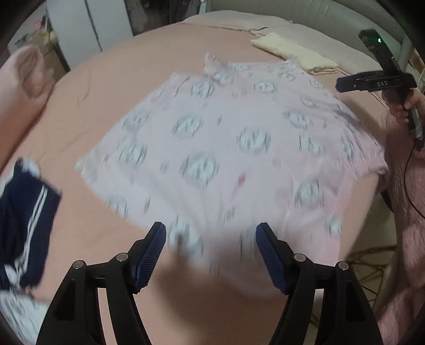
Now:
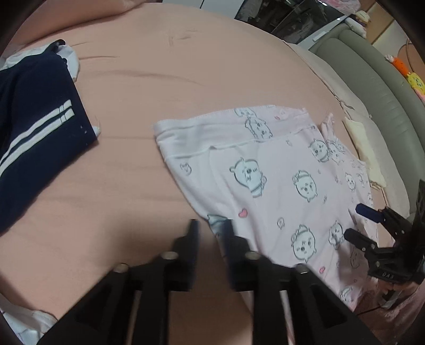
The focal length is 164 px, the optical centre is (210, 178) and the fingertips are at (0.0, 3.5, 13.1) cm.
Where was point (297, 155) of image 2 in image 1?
[177, 111]
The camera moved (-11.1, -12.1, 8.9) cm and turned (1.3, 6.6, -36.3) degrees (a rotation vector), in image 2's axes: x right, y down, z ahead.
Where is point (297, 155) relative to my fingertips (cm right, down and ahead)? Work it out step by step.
Match in image 1: (177, 111)
Lens distortion: too large to triangulate
Depth: about 18.3 cm
Right of the camera: about 10.9 cm
Down from the camera: about -2.9 cm
From the fingertips = (right, down, depth) - fingertips = (10.9, -2.9, 18.3) - (0.0, 3.5, 13.1) = (10.9, -6.4, 5.2) cm
Between the fingers? no
